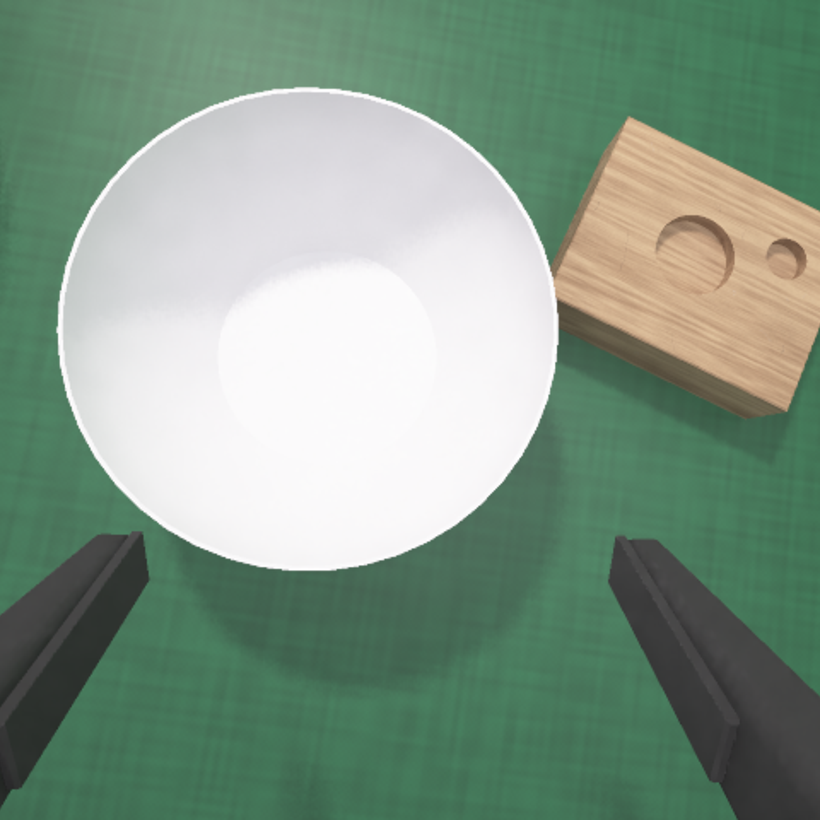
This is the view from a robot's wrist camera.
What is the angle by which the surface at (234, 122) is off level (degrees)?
roughly 77°
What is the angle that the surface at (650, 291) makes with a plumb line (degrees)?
roughly 90°
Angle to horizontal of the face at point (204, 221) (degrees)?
roughly 57°
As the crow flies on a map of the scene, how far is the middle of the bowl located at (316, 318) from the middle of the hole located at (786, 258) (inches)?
roughly 5.7 inches
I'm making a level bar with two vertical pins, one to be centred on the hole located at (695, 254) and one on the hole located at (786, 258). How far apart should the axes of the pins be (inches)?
roughly 1.2 inches
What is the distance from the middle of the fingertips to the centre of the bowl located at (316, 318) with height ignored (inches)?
roughly 2.1 inches
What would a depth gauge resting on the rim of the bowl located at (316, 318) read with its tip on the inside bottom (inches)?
roughly 1.7 inches
